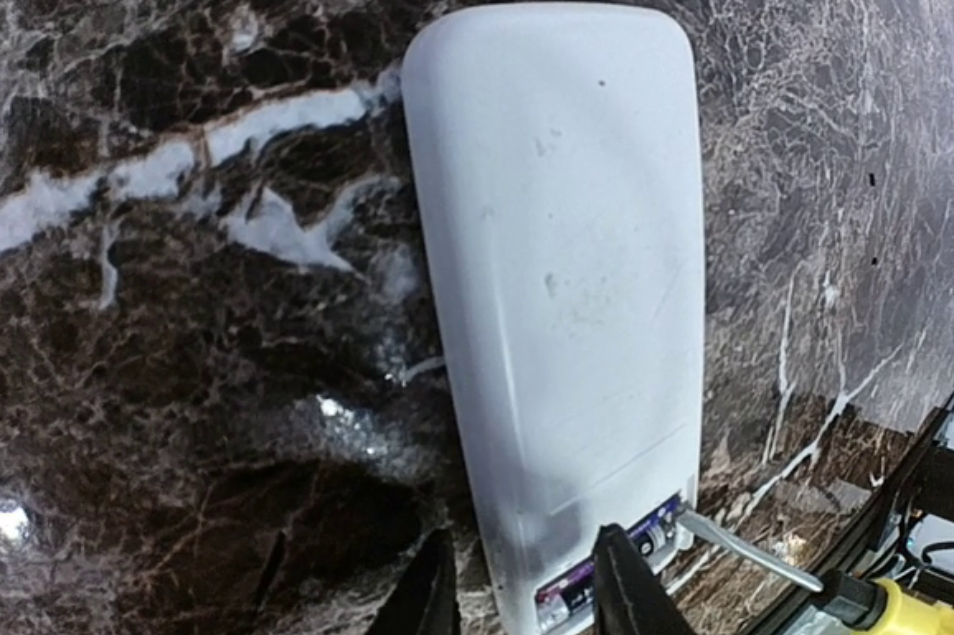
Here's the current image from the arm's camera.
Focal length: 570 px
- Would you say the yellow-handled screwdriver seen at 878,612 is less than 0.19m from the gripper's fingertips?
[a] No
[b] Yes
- [b] Yes
